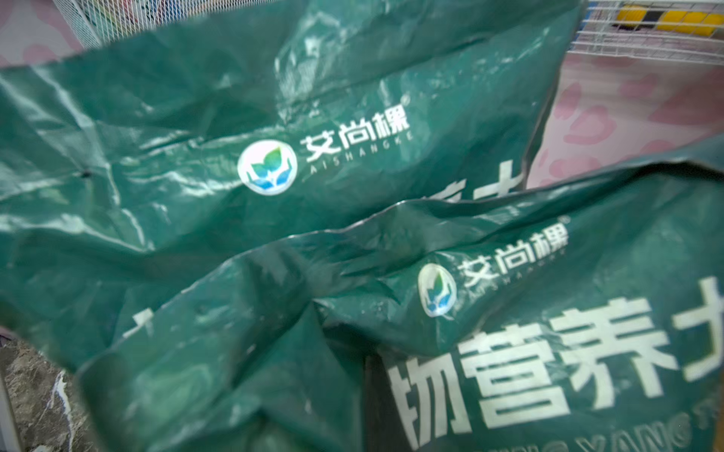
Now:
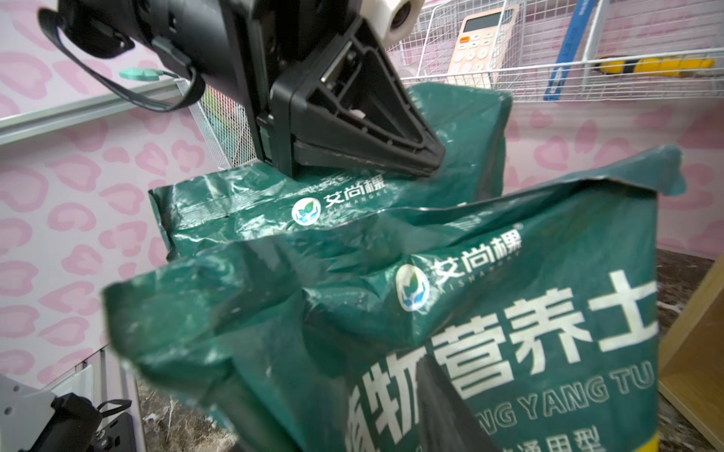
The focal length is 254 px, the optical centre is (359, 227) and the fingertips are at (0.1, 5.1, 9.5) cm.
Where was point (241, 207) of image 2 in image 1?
[122, 157]
